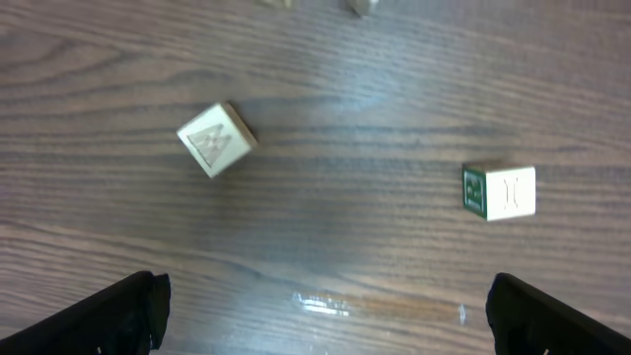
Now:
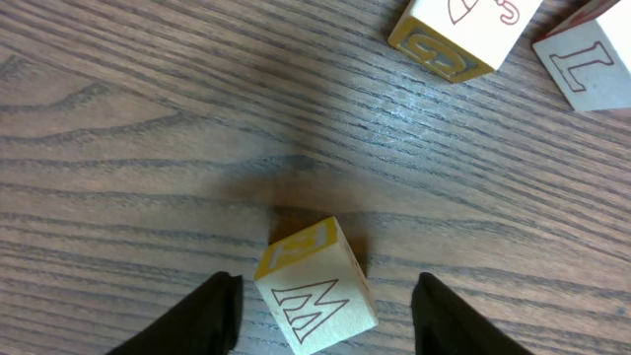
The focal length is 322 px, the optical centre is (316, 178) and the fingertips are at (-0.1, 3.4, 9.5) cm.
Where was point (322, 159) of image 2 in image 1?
[218, 70]
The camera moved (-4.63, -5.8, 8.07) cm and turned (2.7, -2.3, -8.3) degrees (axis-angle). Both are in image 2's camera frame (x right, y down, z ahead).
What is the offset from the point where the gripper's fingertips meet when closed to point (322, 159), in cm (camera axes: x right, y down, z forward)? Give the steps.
Match in image 1: (218, 70)
Lens distortion: small
Without the rotation = (218, 70) rotated by (-2.7, 2.3, 8.3) degrees = (248, 76)
Parallax in y = 76 - 159 = -83 px
Pixels from centre = 76 - 178 = -102 px
Depth = (focal length · move down - pixels from centre · move ahead) / parallax = (322 · (-5.8) - (-102) · 8.07) / (-83) = (-1867.6 - (-823.14)) / (-83) = -1044.46 / (-83) = 12.6 cm
Right of the camera = (x - centre x) · depth / focal length = (322 - 316) · 12.6 / 322 = 0.2 cm
Down from the camera = (y - centre y) · depth / focal length = (159 - 178) · 12.6 / 322 = -0.7 cm
From the fingertips = (right, down, depth) - fingertips = (0.2, -0.7, 12.6) - (-0.1, 3.4, 9.5) = (0.3, -4.1, 3.1) cm
Between the fingers? no
